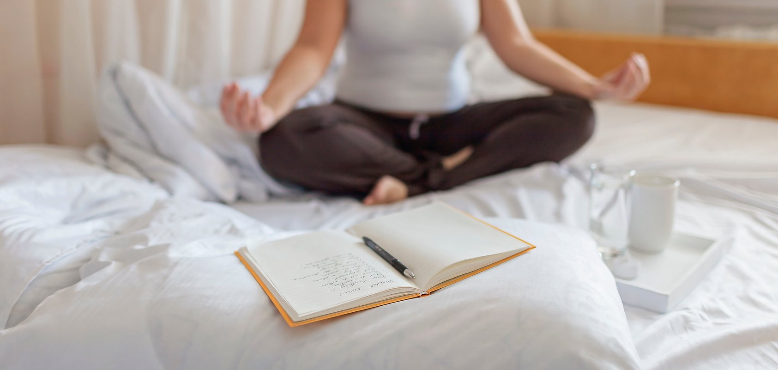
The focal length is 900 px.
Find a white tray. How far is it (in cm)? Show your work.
Pixel: (670, 273)
Edges: (623, 302), (720, 242)
Size in pixels = sqrt((720 - 623)^2 + (302 - 242)^2) = 114 px
Actual size: about 13.0 cm
Distance = focal length * actual size / size in pixels = 900 * 13.0 / 114 = 102.6 cm
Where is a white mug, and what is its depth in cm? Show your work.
Pixel: (652, 210)
Edges: (647, 251), (656, 173)
Size in pixels = sqrt((656 - 647)^2 + (251 - 173)^2) = 79 px
Actual size: about 9.5 cm
Distance = focal length * actual size / size in pixels = 900 * 9.5 / 79 = 108.2 cm
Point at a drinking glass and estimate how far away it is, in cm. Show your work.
Pixel: (609, 208)
Edges: (608, 165), (611, 258)
Size in pixels = sqrt((611 - 608)^2 + (258 - 165)^2) = 93 px
Actual size: about 11.0 cm
Distance = focal length * actual size / size in pixels = 900 * 11.0 / 93 = 106.5 cm
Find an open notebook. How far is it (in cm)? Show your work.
Pixel: (364, 273)
Edges: (259, 282), (530, 245)
Size in pixels = sqrt((530 - 259)^2 + (282 - 245)^2) = 274 px
Actual size: about 28.0 cm
Distance = focal length * actual size / size in pixels = 900 * 28.0 / 274 = 92.0 cm
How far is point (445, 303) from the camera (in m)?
0.86
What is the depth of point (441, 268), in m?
0.89
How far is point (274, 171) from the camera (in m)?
1.40
